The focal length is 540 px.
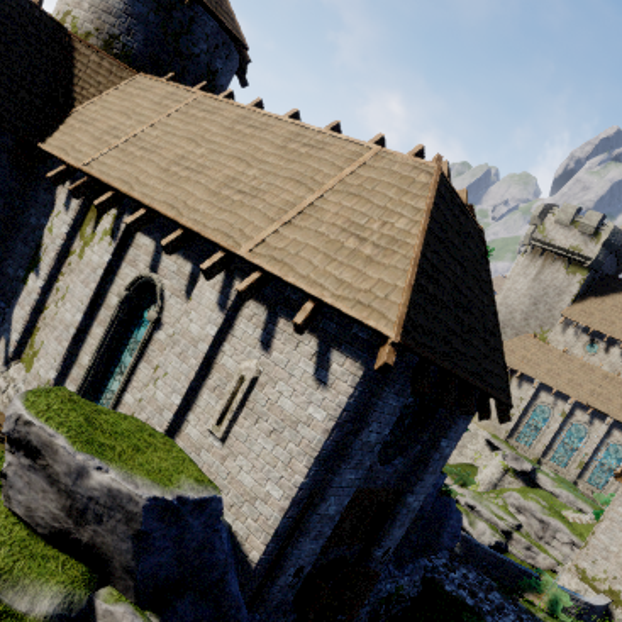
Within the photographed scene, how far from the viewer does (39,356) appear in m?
13.0

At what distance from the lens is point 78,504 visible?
635 cm

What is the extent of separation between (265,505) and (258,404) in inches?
68.8

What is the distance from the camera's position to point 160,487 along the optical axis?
6.24 m

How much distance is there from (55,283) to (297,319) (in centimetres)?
812

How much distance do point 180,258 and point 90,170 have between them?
3648mm

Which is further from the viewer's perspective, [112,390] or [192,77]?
[192,77]

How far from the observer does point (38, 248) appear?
14213 millimetres

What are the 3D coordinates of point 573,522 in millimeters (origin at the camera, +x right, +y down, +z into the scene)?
(15860, 12799, 30917)

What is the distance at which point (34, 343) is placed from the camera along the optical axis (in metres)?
13.6

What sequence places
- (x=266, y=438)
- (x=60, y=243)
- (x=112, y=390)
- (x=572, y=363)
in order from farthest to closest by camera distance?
(x=572, y=363) > (x=60, y=243) > (x=112, y=390) > (x=266, y=438)

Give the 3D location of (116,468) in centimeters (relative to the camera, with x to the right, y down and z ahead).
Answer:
(-227, 185, 614)

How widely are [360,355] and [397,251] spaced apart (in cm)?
184

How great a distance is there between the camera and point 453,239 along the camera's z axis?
35.3ft

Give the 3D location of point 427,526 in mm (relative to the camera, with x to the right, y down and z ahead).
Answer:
(3456, 6370, 15194)

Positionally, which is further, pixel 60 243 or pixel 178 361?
pixel 60 243

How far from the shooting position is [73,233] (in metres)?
13.8

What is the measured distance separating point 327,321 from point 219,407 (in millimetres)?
2588

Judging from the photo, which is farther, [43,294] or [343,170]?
[43,294]

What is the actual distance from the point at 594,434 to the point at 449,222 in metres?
36.9

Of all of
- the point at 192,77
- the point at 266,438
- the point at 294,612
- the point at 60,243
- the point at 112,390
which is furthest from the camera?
the point at 192,77

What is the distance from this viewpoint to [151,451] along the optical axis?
22.5 feet

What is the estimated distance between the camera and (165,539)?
21.1 ft
